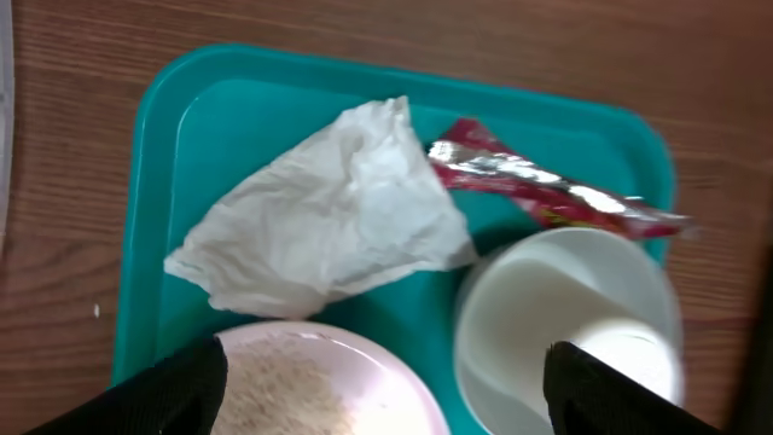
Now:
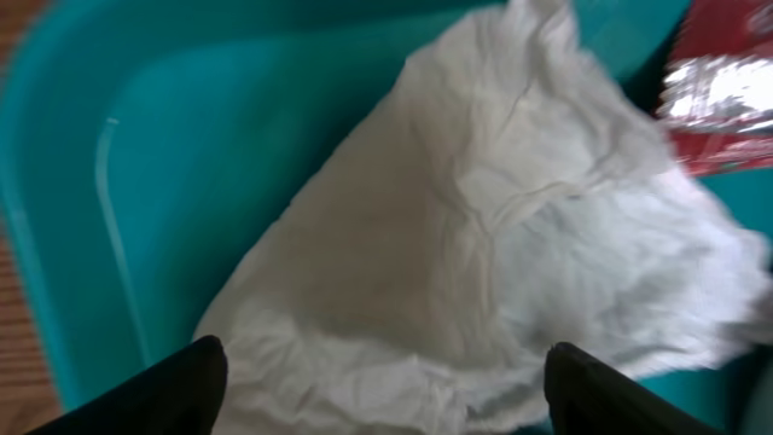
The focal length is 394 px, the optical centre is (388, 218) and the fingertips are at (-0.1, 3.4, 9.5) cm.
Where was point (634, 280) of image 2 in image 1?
[417, 227]
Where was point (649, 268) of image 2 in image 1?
[424, 222]
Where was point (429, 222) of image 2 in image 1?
[336, 178]
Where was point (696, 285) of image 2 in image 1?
[440, 233]
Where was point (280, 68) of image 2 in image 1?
[287, 98]
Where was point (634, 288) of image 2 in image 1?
[416, 230]
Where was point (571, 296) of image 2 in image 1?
[390, 230]
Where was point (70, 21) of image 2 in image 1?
[204, 55]
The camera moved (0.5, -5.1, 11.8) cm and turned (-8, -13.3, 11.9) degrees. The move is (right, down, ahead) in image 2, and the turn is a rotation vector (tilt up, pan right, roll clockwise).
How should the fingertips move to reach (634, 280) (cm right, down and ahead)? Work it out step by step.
Same point in image 1: (417, 227)
Lens distortion: small
With the camera's turn undone = (417, 227) rotated by (8, 13.3, -11.9) degrees = (508, 155)
Shift in x = 508 - 634 = -126 px
Pixels from centre = 508 - 388 = 120 px
Depth = (focal length · move right - pixels from centre · move ahead) / shift = (394 · 0.5 - 120 · 11.8) / (-126) = (197 - 1416) / (-126) = -1219 / (-126) = 9.7 cm
Right of the camera = (x - centre x) · depth / focal length = (634 - 388) · 9.7 / 394 = 6.1 cm
Down from the camera = (y - centre y) · depth / focal length = (280 - 218) · 9.7 / 394 = 1.5 cm
Offset = (right, down, depth) - fingertips = (6.1, 1.5, 9.7) - (-0.1, 3.4, 9.5) = (6.2, -1.9, 0.2) cm
Between the fingers? no
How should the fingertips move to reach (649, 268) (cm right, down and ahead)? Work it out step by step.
Same point in image 1: (424, 222)
Lens distortion: small
With the camera's turn undone = (424, 222) rotated by (8, 13.3, -11.9) degrees = (514, 148)
Shift in x = 514 - 649 = -135 px
Pixels from centre = 514 - 388 = 126 px
Depth = (focal length · move right - pixels from centre · move ahead) / shift = (394 · 0.5 - 126 · 11.8) / (-135) = (197 - 1486.8) / (-135) = -1289.8 / (-135) = 9.6 cm
Right of the camera = (x - centre x) · depth / focal length = (649 - 388) · 9.6 / 394 = 6.4 cm
Down from the camera = (y - centre y) · depth / focal length = (268 - 218) · 9.6 / 394 = 1.2 cm
Offset = (right, down, depth) - fingertips = (6.4, 1.2, 9.6) - (-0.1, 3.4, 9.5) = (6.5, -2.2, 0.1) cm
Between the fingers? no
